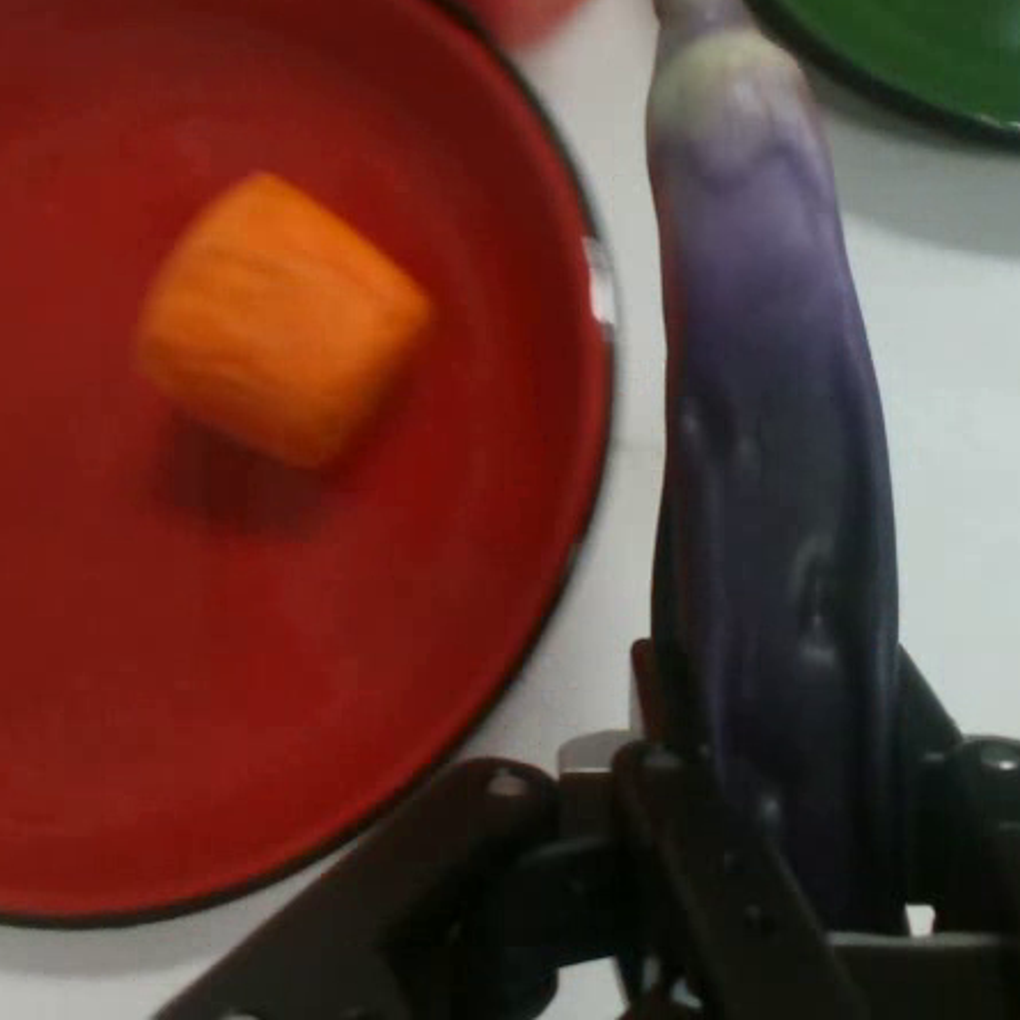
Looking at the orange chunk, how wide is it?
=> approximately 52 mm
What is the depth value of the orange chunk?
=> approximately 288 mm
Tell me the distance between the camera and the red plate at (17, 677).
=> approximately 320 mm
For this image, determine the depth of the green plate at (1000, 24).
=> approximately 334 mm
